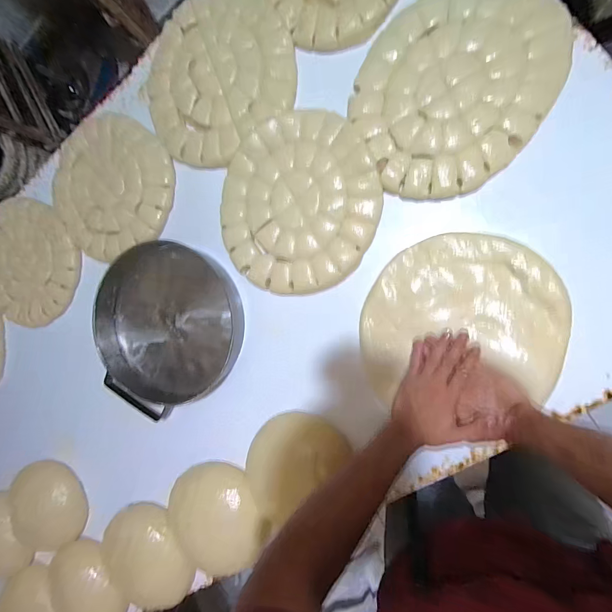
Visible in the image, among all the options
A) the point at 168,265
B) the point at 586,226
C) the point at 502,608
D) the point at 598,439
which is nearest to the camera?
the point at 502,608

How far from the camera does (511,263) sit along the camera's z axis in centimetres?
46.9

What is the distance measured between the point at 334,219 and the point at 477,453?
454 millimetres

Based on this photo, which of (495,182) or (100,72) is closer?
(495,182)

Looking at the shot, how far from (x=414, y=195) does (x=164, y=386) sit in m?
0.619

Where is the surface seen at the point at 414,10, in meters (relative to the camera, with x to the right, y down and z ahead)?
(0.169, -0.460, 0.490)

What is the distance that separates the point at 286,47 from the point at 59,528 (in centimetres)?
129.0

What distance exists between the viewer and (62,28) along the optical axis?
125.9 cm

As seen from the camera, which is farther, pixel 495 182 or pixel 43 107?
pixel 43 107

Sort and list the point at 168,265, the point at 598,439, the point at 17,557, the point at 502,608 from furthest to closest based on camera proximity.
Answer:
1. the point at 17,557
2. the point at 168,265
3. the point at 598,439
4. the point at 502,608

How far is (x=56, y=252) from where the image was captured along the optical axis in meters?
0.686

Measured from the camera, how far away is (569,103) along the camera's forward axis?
45.0 centimetres

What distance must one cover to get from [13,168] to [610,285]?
1856 millimetres

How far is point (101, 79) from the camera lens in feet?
4.753

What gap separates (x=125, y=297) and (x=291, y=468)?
1.599 feet

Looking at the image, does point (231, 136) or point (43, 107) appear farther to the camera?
point (43, 107)

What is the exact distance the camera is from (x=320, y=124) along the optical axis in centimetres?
53.4

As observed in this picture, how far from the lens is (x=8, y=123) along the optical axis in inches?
47.29

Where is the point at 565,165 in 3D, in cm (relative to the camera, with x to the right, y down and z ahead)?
(38.0, -20.6, 46.1)

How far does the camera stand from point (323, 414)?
1.860 feet

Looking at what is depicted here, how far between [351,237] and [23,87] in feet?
5.519

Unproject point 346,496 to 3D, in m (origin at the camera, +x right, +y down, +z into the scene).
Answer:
(0.048, 0.226, 0.373)

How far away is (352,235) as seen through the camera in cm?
53.3
